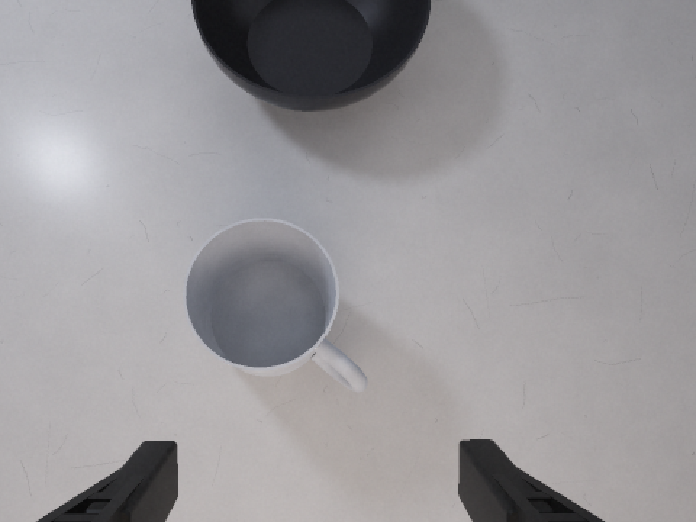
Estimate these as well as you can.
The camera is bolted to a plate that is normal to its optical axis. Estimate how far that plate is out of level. 16 deg
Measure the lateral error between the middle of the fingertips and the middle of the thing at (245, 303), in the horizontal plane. 8 centimeters
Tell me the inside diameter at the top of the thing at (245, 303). 8 centimeters
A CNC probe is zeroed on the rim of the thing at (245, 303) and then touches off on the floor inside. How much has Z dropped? 8 centimeters
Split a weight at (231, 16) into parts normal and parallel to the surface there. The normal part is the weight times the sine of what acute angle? 45 deg
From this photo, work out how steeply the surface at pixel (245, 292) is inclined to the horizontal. 0 deg
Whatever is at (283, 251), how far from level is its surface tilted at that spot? 88 deg
